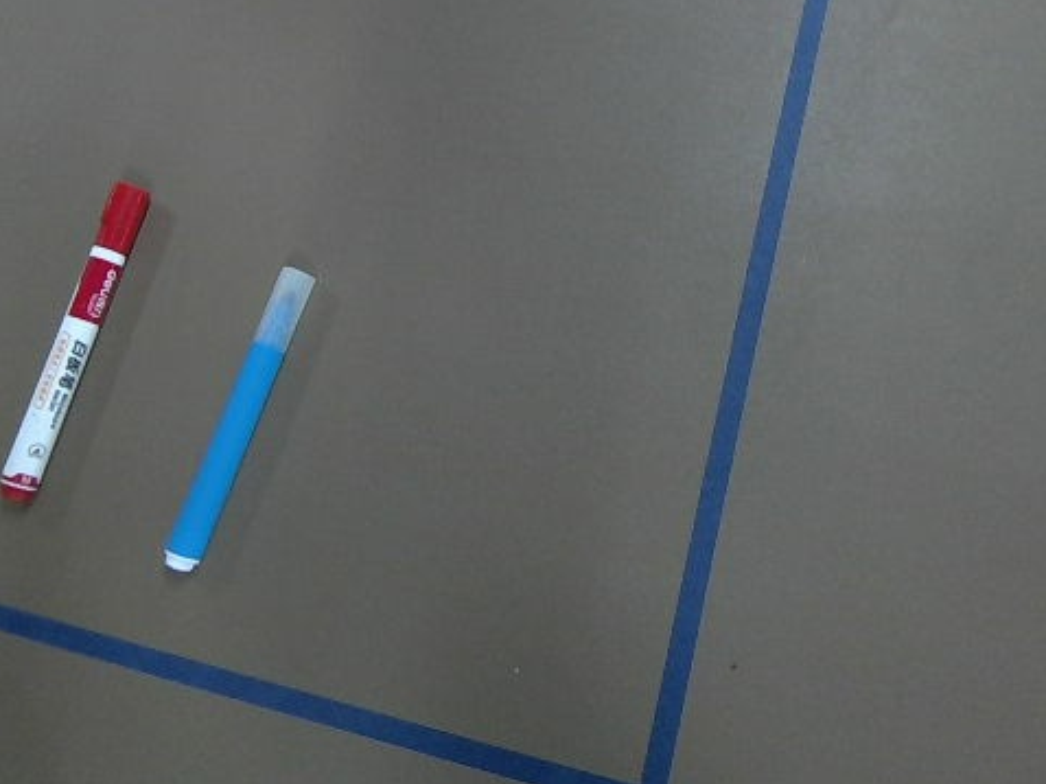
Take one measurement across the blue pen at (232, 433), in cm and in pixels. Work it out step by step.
Real span ~ 13.3 cm
Opposite edges: (177, 569), (300, 272)
Apparent span = sqrt((300 - 177)**2 + (569 - 272)**2) = 321 px
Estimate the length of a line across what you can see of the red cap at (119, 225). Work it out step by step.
Real span ~ 2.9 cm
Opposite edges: (111, 247), (135, 186)
Apparent span = sqrt((135 - 111)**2 + (247 - 186)**2) = 66 px
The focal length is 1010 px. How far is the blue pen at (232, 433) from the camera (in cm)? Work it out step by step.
Depth = focal length * real span / apparent span = 1010 * 13.3 / 321 = 41.8 cm
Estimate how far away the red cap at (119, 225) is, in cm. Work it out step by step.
Depth = focal length * real span / apparent span = 1010 * 2.9 / 66 = 44.4 cm
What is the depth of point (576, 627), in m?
0.403
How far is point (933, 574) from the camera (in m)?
0.395
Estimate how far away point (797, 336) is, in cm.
42.1
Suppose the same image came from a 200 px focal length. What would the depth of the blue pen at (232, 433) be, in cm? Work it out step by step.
Depth = focal length * real span / apparent span = 200 * 13.3 / 321 = 8.3 cm
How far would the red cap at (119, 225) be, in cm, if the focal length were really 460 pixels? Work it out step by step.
Depth = focal length * real span / apparent span = 460 * 2.9 / 66 = 20.2 cm
